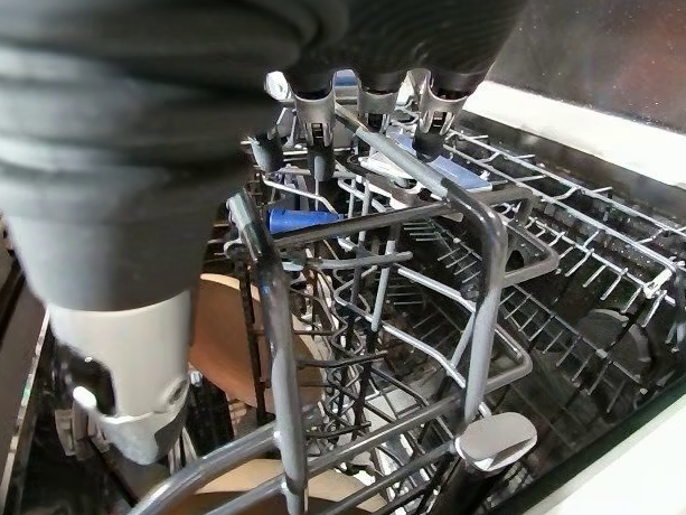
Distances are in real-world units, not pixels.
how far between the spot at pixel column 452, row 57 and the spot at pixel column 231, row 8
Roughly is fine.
56 mm.

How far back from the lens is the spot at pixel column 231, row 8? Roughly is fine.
43 mm.

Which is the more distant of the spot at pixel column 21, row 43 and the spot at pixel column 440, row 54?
The spot at pixel column 440, row 54.

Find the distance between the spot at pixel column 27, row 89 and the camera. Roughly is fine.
40 mm.

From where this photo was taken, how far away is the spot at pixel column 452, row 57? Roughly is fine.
81 mm.

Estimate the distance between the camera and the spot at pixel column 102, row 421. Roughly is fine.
76 mm.

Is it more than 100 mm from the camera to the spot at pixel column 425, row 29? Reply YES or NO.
NO.

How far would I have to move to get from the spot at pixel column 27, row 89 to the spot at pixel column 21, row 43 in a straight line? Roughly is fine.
5 mm.

